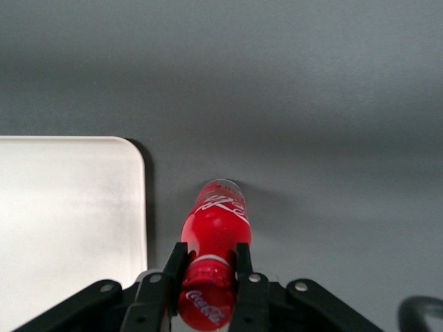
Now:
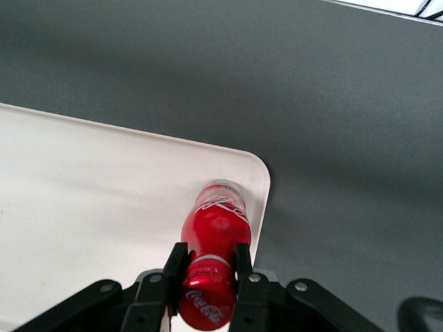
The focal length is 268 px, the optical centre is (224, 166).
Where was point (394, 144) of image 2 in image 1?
[261, 99]
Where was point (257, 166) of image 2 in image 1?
[128, 147]
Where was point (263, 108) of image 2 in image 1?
[122, 87]
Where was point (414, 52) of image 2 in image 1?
out of view
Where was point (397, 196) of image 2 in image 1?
[274, 150]
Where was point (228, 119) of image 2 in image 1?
[89, 105]
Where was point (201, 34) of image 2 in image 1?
[42, 21]
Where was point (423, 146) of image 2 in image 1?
[290, 96]
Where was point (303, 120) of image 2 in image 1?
[165, 92]
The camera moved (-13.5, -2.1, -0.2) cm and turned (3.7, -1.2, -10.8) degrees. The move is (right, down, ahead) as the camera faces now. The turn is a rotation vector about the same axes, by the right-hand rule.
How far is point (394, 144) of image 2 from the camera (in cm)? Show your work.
Match in image 1: (261, 99)
Lens distortion: small
Without the rotation = (261, 99) rotated by (-3.7, 1.2, 10.8) degrees = (276, 125)
Disparity in x = 276 − 394 = -118 px
Pixels from centre = 276 − 224 = 52 px
Depth = (focal length × move right − pixels from centre × move ahead) / disparity = (268 × (-13.5) − 52 × (-0.2)) / (-118) = (-3618 − (-10.4)) / (-118) = -3607.6 / (-118) = 30.6 cm
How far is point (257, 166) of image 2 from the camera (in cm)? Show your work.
Match in image 1: (128, 147)
Lens distortion: small
Without the rotation = (128, 147) rotated by (-3.7, 1.2, 10.8) degrees = (138, 147)
Disparity in x = 138 − 257 = -119 px
Pixels from centre = 138 − 224 = -86 px
Depth = (focal length × move right − pixels from centre × move ahead) / disparity = (268 × (-13.5) − (-86) × (-0.2)) / (-119) = (-3618 − 17.2) / (-119) = -3635.2 / (-119) = 30.5 cm
